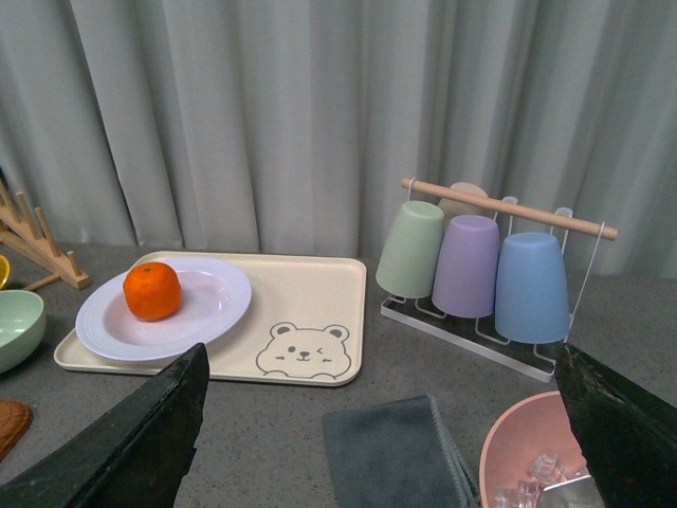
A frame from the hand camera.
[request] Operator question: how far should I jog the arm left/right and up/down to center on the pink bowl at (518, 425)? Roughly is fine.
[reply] right by 14 centimeters; down by 21 centimeters
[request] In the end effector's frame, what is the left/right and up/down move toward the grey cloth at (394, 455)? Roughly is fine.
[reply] right by 4 centimeters; down by 29 centimeters
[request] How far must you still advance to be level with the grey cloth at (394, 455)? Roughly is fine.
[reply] 17 centimeters
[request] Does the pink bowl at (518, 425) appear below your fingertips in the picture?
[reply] yes
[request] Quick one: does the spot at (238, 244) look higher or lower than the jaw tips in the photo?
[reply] higher
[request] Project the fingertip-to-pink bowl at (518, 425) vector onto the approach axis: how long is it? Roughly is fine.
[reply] 15 centimeters
